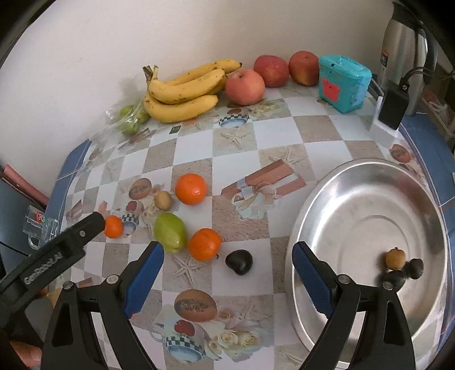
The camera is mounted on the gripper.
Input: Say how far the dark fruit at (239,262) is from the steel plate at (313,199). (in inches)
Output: 3.7 in
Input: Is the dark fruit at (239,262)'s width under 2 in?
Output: Yes
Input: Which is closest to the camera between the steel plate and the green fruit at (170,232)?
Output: The steel plate
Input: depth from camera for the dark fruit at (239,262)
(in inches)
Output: 6.3 in
